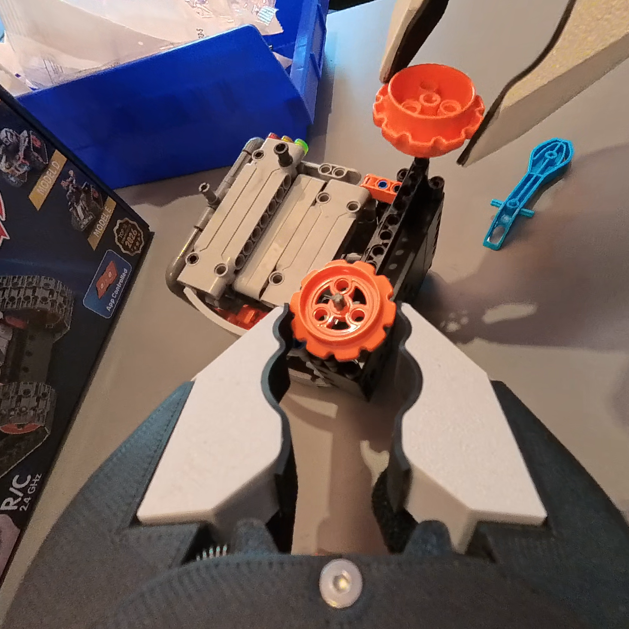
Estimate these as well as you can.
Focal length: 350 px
**For the point at 465,288 and the point at 433,447, whose distance to the camera is larger?**
point at 465,288

**i need the depth for the point at 95,28
Answer in mm.**
271

**Tell me the distance from the viewpoint to the point at 53,39. Answer in mm.**
278

**What's the distance between the point at 125,82 and the point at 473,519 in mm?**
354

**How far is the point at 433,447 to the point at 223,373 in mm?**
58

